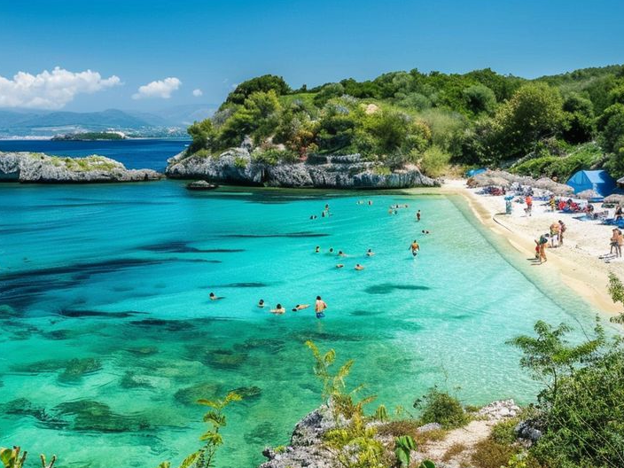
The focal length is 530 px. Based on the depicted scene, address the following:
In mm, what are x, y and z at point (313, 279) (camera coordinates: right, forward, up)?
(70, 26816, -2254)

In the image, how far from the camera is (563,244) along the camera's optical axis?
99.6 feet

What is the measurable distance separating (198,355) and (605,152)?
4893 cm

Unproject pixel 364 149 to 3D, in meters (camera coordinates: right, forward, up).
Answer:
(6.59, 66.13, 10.62)

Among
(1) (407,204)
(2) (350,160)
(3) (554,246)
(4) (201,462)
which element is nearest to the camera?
(4) (201,462)

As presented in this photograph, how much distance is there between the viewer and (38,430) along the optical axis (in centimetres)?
1340

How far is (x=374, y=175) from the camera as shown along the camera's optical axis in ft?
209

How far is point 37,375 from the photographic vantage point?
16.6 m

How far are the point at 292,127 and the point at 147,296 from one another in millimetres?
50359

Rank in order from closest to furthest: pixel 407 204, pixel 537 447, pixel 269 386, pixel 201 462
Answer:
1. pixel 201 462
2. pixel 537 447
3. pixel 269 386
4. pixel 407 204

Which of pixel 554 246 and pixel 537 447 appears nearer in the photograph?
pixel 537 447

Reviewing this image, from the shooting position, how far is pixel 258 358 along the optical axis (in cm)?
1744

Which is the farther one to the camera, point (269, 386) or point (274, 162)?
point (274, 162)

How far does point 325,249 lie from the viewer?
3320 centimetres

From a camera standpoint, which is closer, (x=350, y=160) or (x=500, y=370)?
(x=500, y=370)

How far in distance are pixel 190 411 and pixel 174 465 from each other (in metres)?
2.20

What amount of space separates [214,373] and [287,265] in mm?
13880

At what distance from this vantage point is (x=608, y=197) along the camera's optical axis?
36.4 meters

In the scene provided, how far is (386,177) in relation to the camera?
63.3m

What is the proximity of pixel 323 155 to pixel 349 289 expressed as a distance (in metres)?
45.4

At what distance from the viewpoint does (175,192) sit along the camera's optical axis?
6564 centimetres

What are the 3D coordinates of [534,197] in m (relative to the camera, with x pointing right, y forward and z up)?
(19.94, 47.55, 3.33)

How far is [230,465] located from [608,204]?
3303 cm
